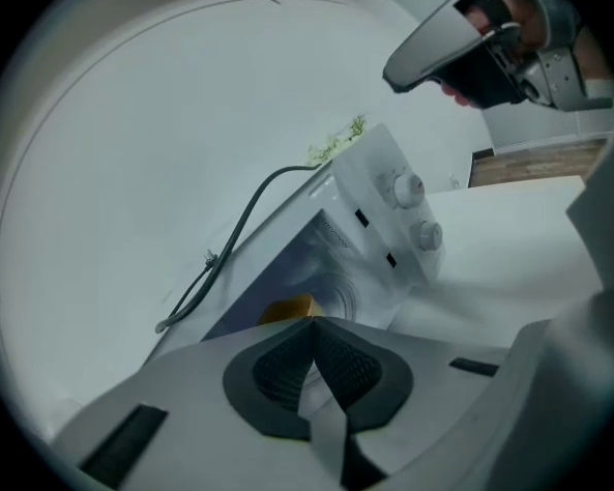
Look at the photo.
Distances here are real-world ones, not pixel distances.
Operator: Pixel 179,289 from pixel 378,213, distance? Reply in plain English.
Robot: About 49.8 cm, straight-line.
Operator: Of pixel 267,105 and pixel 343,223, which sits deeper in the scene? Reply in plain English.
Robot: Pixel 267,105, by depth.
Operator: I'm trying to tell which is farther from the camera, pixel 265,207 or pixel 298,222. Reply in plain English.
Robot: Pixel 265,207 lies farther out.
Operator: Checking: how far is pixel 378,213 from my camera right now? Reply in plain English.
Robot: Depth: 16.6 cm.
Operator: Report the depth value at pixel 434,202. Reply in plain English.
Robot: About 34.6 cm.
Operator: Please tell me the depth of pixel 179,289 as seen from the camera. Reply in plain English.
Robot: Depth: 35.9 cm.
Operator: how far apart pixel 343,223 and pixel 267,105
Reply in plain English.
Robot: It comes to 53.5 cm.
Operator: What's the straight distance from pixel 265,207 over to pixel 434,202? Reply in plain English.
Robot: It's about 47.6 cm.
